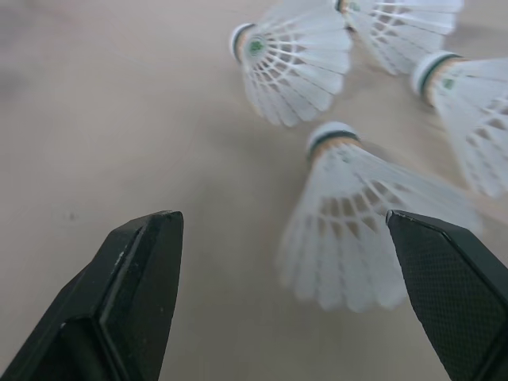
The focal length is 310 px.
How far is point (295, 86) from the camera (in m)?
0.176
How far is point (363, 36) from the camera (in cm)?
19.5
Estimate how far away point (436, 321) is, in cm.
7.4
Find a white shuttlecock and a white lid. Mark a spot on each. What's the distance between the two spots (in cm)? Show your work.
White shuttlecock: pixel (337, 261), depth ≈ 11.4 cm
White lid: pixel (330, 127), depth ≈ 14.6 cm
Offset across the image ≈ 5.6 cm
Depth offset = 14.6 - 11.4 = 3.2 cm
Distance = √(offset across the image² + depth offset²) = √(5.6² + 3.2²) = 6.4 cm
